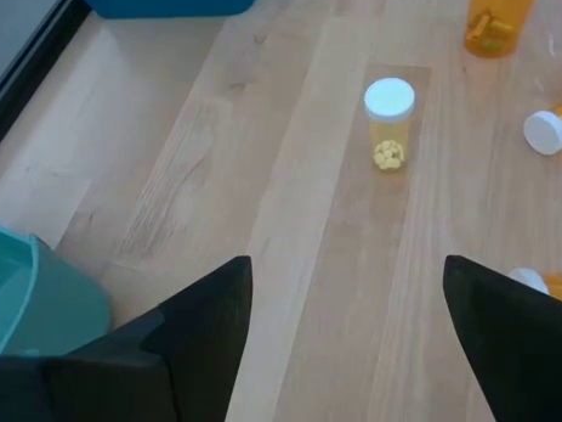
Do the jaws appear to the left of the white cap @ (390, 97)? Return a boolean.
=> true
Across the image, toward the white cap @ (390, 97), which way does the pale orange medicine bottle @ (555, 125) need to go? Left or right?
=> left
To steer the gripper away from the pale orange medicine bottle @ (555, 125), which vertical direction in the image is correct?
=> down
